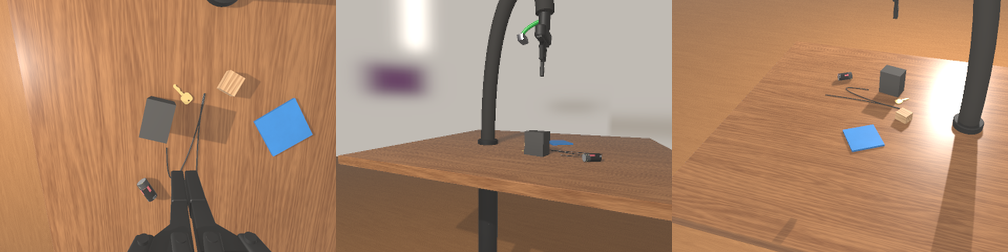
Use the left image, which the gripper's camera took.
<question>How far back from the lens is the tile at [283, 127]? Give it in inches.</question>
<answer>15.5 inches.</answer>
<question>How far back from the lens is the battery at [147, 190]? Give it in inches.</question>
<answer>16.0 inches.</answer>
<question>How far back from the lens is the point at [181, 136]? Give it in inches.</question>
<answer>15.9 inches.</answer>
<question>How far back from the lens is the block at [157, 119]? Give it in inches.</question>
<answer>12.4 inches.</answer>
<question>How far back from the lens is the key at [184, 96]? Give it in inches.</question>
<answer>15.0 inches.</answer>
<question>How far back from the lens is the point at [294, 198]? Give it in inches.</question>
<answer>17.3 inches.</answer>
